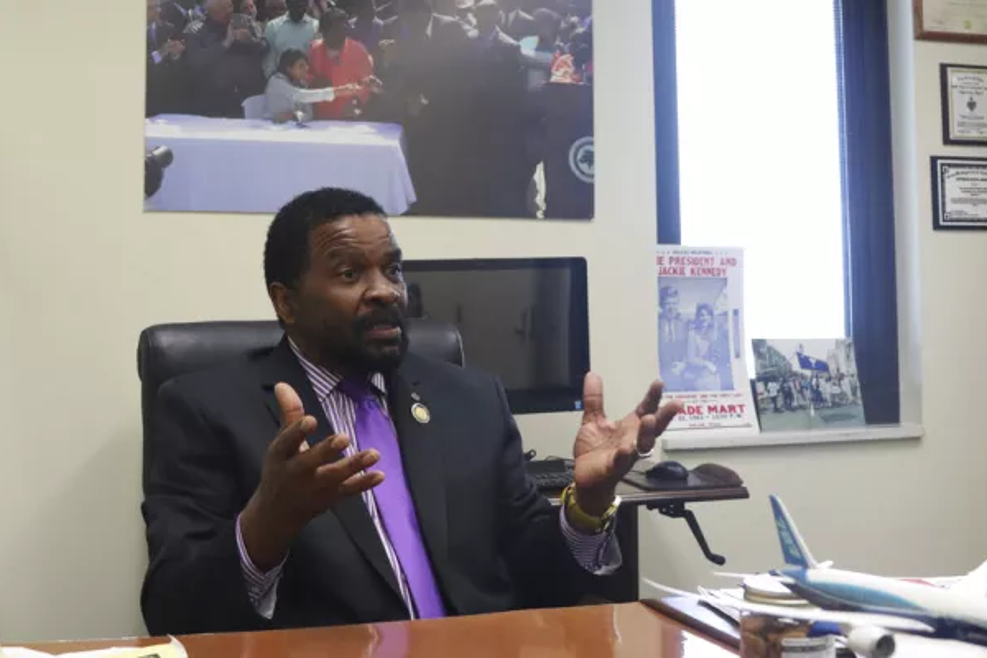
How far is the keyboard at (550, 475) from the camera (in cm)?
204.7
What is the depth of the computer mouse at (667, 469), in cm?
202.0
